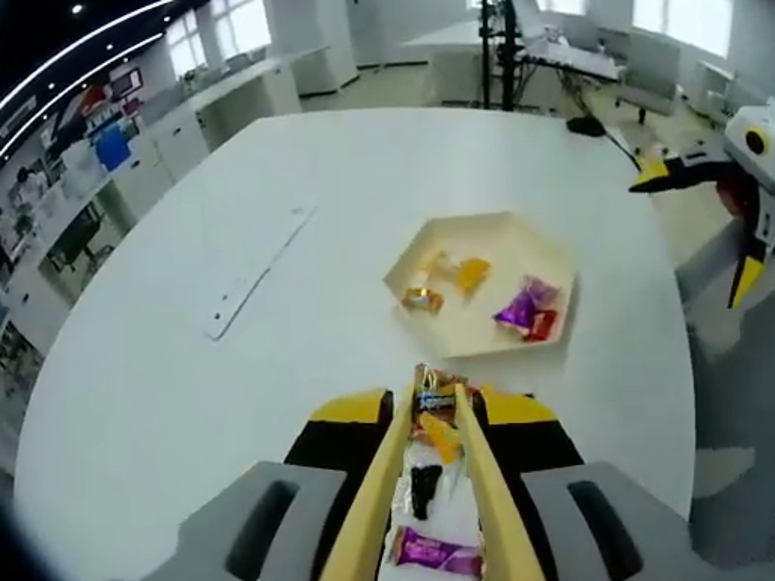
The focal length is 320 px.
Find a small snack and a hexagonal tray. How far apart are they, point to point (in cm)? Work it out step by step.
Small snack: at (420, 298), depth ≈ 34.8 cm
Hexagonal tray: at (462, 328), depth ≈ 33.1 cm
Difference in the image plane ≈ 5.4 cm
Depth difference = 34.8 - 33.1 = 1.7 cm
Total distance = sqrt(difference in the image plane^2 + depth difference^2) = sqrt(5.4^2 + 1.7^2) = 5.7 cm
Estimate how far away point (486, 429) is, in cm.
7.8
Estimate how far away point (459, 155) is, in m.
0.599
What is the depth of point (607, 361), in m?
0.285
